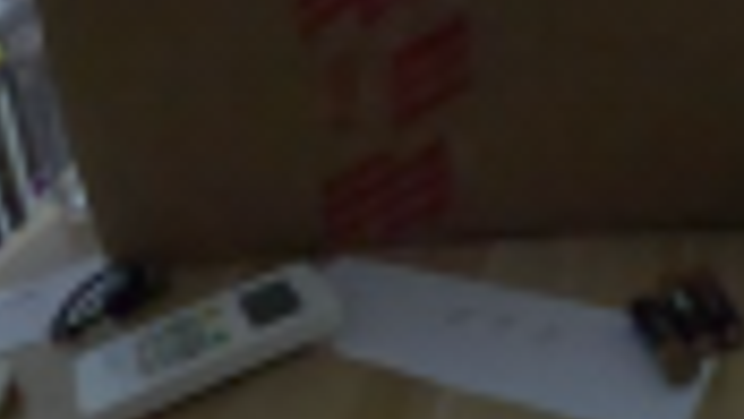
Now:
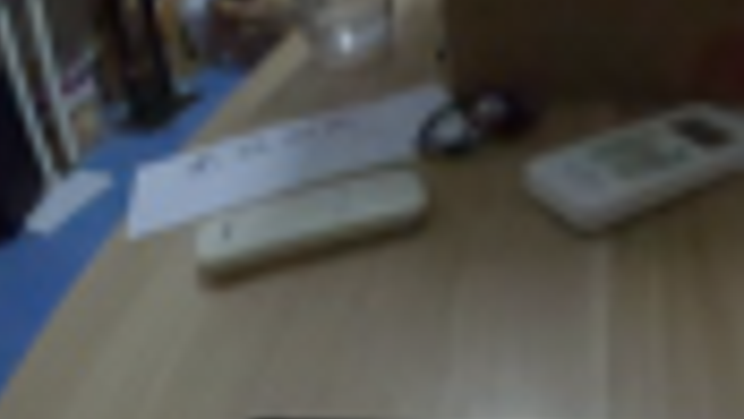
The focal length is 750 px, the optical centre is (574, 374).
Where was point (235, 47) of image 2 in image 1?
hidden
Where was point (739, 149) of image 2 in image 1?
[306, 320]
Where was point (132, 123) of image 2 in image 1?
hidden
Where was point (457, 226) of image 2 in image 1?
out of view
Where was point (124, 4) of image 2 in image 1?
hidden
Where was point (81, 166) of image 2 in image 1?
hidden
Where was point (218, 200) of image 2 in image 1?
out of view
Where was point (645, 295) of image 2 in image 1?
out of view
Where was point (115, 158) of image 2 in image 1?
hidden
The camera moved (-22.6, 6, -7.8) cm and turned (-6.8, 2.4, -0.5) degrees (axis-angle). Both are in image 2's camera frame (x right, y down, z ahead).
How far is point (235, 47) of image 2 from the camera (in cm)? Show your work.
Same point in image 1: hidden, so can't triangulate
Depth ≈ 232.8 cm
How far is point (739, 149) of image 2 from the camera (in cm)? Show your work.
Same point in image 1: (306, 320)
Lens distortion: too large to triangulate
Depth ≈ 38.5 cm
